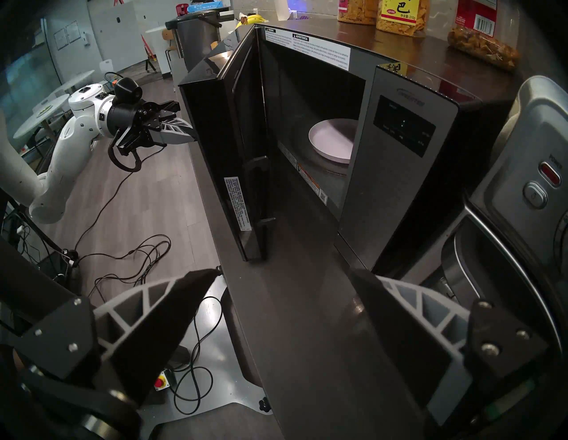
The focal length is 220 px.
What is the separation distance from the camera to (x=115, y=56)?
3.511 meters

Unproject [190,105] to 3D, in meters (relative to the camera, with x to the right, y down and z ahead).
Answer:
(-0.079, -0.095, 0.177)

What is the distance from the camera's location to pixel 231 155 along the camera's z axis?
0.224 m

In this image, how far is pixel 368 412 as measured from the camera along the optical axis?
0.779 feet

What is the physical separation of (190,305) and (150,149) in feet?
8.829

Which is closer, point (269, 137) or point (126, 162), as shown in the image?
point (269, 137)

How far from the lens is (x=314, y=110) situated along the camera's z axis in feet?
2.081

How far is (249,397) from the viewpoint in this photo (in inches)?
32.43

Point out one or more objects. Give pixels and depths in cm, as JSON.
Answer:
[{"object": "microwave", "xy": [399, 129], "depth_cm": 17.7}]

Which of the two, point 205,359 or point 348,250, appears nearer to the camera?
point 348,250

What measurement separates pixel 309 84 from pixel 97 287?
169.8 centimetres

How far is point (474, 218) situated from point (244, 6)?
1.855m

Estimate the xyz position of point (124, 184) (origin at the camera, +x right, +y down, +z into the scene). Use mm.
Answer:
(-1507, -296, 1917)

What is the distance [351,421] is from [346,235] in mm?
262

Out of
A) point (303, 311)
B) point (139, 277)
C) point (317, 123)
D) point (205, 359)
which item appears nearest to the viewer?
point (303, 311)

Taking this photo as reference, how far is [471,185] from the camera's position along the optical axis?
5.82 inches

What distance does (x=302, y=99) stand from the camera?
59.5 cm

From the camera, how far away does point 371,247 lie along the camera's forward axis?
0.283 metres
